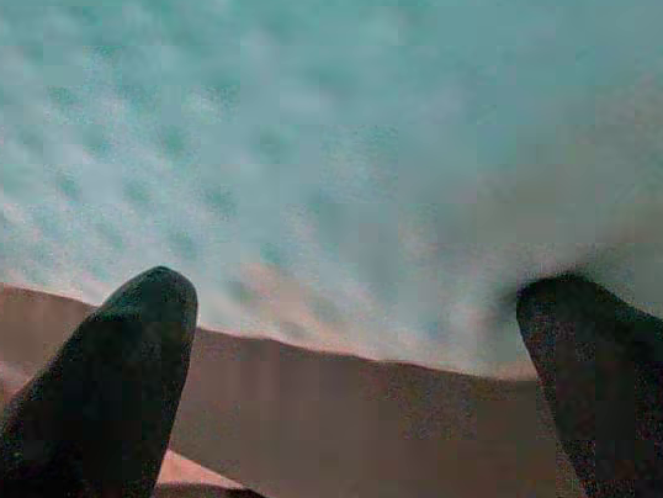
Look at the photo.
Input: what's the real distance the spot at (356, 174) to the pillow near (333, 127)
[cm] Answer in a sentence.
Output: A string stretched from the spot at (356, 174) to the pillow near (333, 127) would measure 1.1cm.
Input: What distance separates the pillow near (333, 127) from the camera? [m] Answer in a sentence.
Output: In camera coordinates, the pillow near (333, 127) has a depth of 0.101m.
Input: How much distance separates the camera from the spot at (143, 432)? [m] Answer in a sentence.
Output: From the viewpoint of this photo, the spot at (143, 432) is 0.071m away.
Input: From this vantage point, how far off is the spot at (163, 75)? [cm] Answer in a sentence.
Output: The distance between the lens and the spot at (163, 75) is 11.6cm.
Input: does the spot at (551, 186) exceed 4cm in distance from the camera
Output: Yes.
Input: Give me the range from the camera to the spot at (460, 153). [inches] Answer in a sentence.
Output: Relative to the camera, the spot at (460, 153) sits at a depth of 3.6in.
